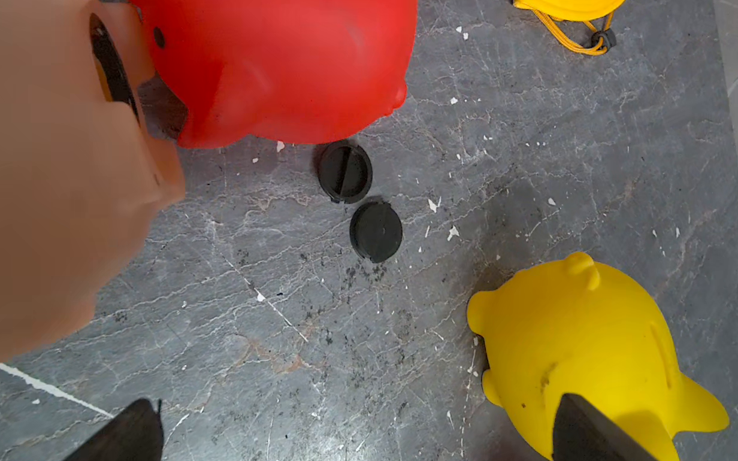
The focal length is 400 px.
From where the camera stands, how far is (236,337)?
0.206 meters

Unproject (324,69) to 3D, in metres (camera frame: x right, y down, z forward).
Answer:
(-0.016, -0.053, 0.137)

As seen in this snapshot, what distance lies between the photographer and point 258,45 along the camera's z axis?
0.125m

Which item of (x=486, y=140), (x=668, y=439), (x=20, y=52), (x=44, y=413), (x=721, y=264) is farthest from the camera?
(x=721, y=264)

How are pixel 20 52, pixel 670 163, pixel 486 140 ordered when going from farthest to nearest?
pixel 670 163
pixel 486 140
pixel 20 52

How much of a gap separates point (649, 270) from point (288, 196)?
36.9cm

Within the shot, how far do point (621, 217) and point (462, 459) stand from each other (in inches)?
10.08

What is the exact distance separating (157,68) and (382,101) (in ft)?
0.278

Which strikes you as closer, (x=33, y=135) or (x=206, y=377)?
(x=33, y=135)

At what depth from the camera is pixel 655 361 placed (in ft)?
0.714

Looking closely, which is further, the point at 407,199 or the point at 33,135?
the point at 407,199

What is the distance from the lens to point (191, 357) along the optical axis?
196 mm

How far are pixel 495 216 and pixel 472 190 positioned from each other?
0.028 metres

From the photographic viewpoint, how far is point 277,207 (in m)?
0.219

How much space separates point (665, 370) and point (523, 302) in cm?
7.4

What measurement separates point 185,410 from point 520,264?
0.242 metres

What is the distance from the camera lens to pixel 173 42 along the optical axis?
0.127 m

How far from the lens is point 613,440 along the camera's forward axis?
0.084 metres

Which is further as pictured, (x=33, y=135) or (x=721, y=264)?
(x=721, y=264)

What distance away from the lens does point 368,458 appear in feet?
0.795

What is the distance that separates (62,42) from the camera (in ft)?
0.318

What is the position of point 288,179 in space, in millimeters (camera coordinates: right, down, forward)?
(-45, -27, 222)

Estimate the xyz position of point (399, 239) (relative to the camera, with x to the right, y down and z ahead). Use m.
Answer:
(0.018, 0.004, 0.251)
